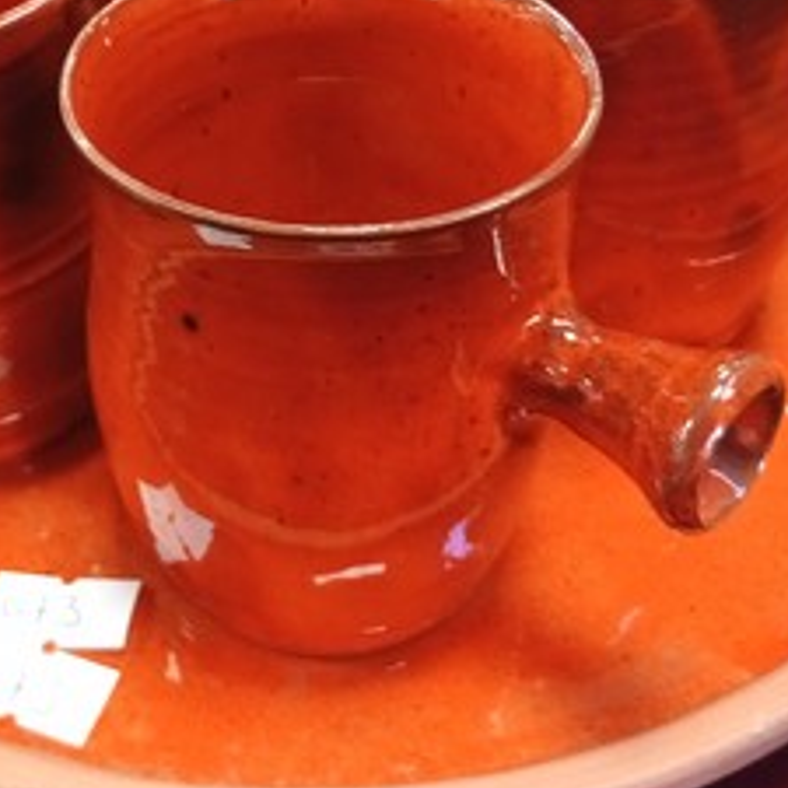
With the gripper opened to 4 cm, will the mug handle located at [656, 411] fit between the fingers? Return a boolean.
True
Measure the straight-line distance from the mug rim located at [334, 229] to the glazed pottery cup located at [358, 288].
1.3 cm.
